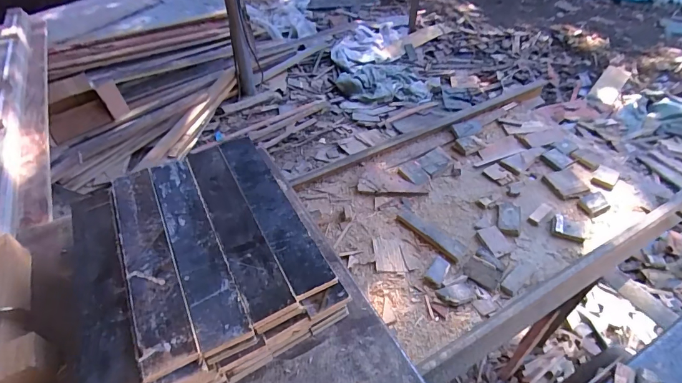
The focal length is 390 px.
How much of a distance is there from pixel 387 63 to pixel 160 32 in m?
1.393

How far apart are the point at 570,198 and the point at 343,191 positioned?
0.507m

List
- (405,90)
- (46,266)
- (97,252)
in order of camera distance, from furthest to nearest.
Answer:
(405,90)
(46,266)
(97,252)

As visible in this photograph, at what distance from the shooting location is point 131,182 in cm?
65.5

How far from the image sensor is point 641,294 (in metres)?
0.724

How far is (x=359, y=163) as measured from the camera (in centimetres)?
93.1

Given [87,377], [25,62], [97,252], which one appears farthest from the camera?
[25,62]

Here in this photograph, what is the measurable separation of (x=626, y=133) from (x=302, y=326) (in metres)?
2.243

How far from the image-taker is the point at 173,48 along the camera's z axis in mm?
2063

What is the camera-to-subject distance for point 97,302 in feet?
1.681

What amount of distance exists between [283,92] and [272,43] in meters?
0.488

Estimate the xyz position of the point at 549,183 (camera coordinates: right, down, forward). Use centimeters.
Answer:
(48.3, -1.8, 89.6)

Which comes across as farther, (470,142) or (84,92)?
(84,92)

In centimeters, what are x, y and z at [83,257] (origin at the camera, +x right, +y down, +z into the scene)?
(-38.2, 9.9, 57.4)

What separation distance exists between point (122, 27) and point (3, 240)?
164.8cm

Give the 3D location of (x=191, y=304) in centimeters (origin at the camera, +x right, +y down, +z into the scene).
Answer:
(-19.5, 14.7, 50.5)

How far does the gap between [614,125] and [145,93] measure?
8.291 ft

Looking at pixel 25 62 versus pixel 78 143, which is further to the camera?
pixel 78 143

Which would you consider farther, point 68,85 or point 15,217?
point 68,85

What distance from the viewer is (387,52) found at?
9.085ft

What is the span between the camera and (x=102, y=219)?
1.980ft

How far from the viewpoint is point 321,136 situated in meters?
2.023

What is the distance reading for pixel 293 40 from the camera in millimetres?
2508
